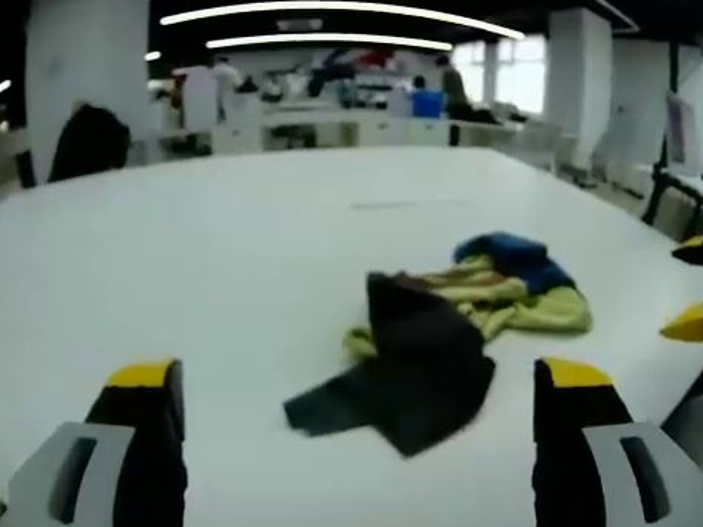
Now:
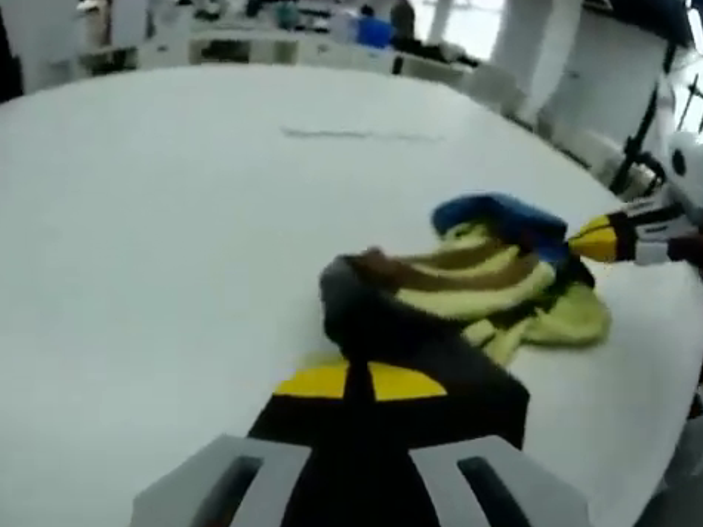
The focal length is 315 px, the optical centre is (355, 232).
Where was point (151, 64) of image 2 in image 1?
[226, 148]
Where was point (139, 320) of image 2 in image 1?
[260, 313]
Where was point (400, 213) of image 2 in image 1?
[430, 256]
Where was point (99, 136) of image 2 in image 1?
[207, 210]
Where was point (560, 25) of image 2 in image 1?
[596, 61]
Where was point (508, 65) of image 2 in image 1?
[556, 114]
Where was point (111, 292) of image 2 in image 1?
[239, 300]
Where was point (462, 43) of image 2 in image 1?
[512, 100]
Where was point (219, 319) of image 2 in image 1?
[310, 312]
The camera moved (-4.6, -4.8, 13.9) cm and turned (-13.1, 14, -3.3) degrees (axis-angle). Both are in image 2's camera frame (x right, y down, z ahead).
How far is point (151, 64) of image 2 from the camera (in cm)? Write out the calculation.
Same point in image 1: (226, 148)
Lens distortion: too large to triangulate
Estimated depth ≈ 152.8 cm
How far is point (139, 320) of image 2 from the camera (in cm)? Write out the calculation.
Same point in image 1: (260, 313)
Lens distortion: too large to triangulate
Estimated depth ≈ 16.0 cm
